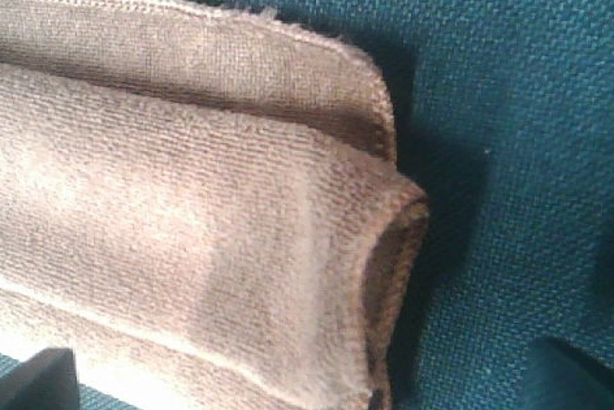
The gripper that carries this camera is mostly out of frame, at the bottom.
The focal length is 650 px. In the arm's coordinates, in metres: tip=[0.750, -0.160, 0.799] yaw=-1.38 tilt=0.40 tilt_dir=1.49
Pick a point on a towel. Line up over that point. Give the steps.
Towel: at (152, 185)
Where the gripper would land: (367, 298)
Gap right in the picture ≈ -0.042 m
Gap up in the picture ≈ 0.031 m
Picture right, in the arm's axes = (cos(yaw), sin(yaw)) = (cos(-1.38), sin(-1.38)) = (0.190, -0.982)
Picture up, in the arm's axes = (-sin(yaw), cos(yaw)) = (0.982, 0.190)
Move = gap right × picture right + gap up × picture up = -0.042 × (0.190, -0.982) + 0.031 × (0.982, 0.190) = (0.022, 0.047) m
Target = tip + move = (0.750, -0.160) + (0.022, 0.047) = (0.772, -0.113) m
Distance to move = √(0.022² + 0.047²) = 0.052 m
Lined up before the move (within 0.02 m)? 0.052 ≥ 0.02, so no
